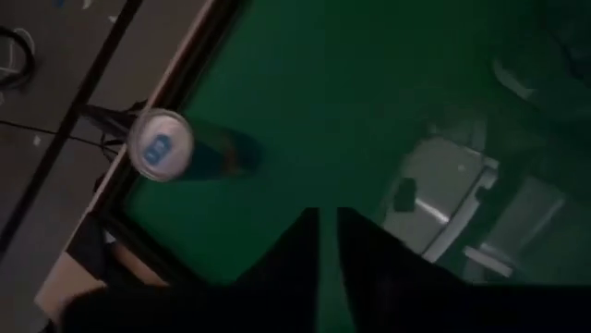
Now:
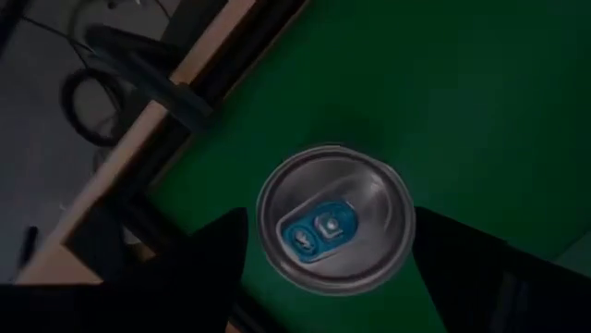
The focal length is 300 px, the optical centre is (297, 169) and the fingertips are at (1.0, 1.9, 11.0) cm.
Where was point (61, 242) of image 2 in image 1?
[66, 250]
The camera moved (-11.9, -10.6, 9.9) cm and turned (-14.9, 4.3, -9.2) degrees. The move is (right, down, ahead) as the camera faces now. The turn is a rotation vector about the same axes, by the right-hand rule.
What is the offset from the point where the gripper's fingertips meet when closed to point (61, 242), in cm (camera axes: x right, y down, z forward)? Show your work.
Match in image 1: (66, 250)
Lens distortion: small
Corrected for the turn = (66, 250) rotated by (14.9, -4.3, 9.2) degrees = (29, 132)
Shift in y = 132 − 242 = -110 px
Pixels from centre = 132 − 169 = -37 px
Depth = (focal length × move down − pixels from centre × move ahead) / shift = (300 × (-10.6) − (-37) × 9.9) / (-110) = (-3180 − (-366.3)) / (-110) = -2813.7 / (-110) = 25.6 cm
Right of the camera ≈ -20.5 cm
Down from the camera ≈ 6.3 cm
From the fingertips = (right, down, depth) − fingertips = (-20.5, 6.3, 25.6) − (1.0, 1.9, 11.0) = (-21.5, 4.4, 14.6) cm
Would the fingertips close on that exact spot? no
